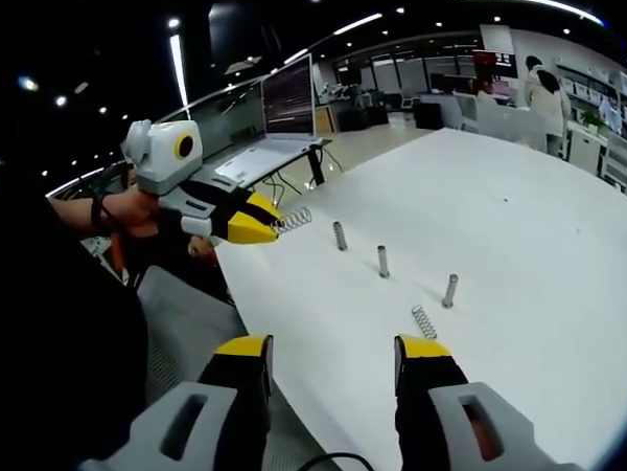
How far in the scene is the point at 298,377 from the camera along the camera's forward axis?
0.786ft

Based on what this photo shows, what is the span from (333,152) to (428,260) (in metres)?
3.54

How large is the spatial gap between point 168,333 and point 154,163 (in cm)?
19.5

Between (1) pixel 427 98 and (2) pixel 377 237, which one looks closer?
(2) pixel 377 237

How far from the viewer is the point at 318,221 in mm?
517

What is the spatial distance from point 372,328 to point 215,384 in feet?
0.80

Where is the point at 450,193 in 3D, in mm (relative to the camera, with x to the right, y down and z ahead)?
(331, -106, 456)

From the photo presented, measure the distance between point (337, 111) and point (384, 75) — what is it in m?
1.71

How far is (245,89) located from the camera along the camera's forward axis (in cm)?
476.5

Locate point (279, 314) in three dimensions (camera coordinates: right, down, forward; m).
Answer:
(-0.055, 0.124, 0.333)

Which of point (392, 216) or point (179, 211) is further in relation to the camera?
point (392, 216)

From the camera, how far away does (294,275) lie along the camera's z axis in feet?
1.29

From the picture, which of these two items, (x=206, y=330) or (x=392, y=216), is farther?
(x=392, y=216)

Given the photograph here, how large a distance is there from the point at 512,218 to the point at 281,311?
1.620 feet

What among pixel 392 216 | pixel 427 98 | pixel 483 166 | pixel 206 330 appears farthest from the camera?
pixel 427 98

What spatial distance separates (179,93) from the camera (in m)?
3.90

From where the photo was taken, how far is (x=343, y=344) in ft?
0.86

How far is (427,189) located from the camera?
493 mm

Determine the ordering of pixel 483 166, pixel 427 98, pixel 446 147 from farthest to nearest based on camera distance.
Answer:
pixel 427 98
pixel 446 147
pixel 483 166

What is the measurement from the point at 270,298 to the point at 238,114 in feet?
19.74

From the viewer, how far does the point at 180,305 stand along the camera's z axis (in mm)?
268

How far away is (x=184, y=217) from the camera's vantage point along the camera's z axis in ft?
0.61

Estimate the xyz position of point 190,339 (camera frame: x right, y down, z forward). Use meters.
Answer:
(-0.165, 0.134, 0.236)
